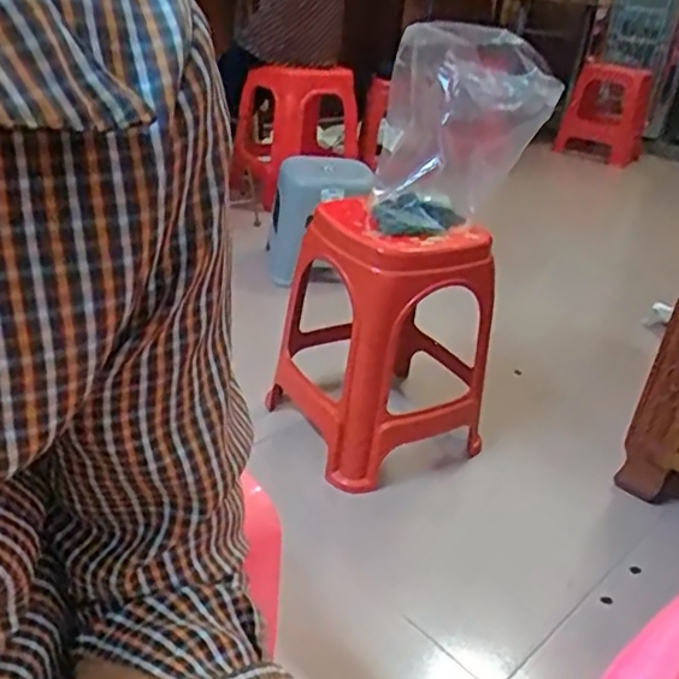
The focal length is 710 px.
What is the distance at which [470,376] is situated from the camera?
50.68 inches

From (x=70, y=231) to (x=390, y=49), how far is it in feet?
8.406

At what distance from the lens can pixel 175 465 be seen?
29.0 cm

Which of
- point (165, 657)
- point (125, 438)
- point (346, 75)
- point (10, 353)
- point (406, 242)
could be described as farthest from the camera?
point (346, 75)

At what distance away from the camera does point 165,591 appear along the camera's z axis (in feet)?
1.068

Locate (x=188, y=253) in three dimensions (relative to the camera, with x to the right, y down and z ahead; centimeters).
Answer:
(-5.4, -3.1, 25.3)

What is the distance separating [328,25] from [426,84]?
1102 mm

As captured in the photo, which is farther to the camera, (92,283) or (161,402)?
(161,402)

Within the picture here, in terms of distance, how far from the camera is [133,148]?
214 millimetres

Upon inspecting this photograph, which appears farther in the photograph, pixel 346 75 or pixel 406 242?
pixel 346 75

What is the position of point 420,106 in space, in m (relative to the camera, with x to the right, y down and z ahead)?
(0.131, -0.377, 1.143)

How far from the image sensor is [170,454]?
28.9 cm

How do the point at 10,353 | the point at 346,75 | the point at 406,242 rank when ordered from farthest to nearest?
the point at 346,75, the point at 406,242, the point at 10,353

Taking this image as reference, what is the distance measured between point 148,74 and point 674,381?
1011 millimetres

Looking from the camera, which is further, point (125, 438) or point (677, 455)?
point (677, 455)

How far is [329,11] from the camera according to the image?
2100mm

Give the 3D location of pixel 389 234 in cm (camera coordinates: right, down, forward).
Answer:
(7.7, -16.2, 108.9)

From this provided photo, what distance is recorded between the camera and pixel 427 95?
1134 mm

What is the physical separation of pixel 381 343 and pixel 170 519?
2.588ft

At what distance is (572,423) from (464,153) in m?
0.541

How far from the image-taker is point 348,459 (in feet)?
3.799

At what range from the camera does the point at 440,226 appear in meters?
1.131

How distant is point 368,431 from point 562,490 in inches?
17.49
